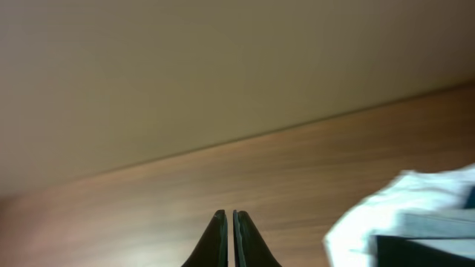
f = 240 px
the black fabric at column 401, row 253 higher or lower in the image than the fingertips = lower
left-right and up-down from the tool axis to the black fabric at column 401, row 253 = right: 10 inches and down: 9 inches
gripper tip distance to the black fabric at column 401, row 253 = 15 inches
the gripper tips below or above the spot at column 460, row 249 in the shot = above
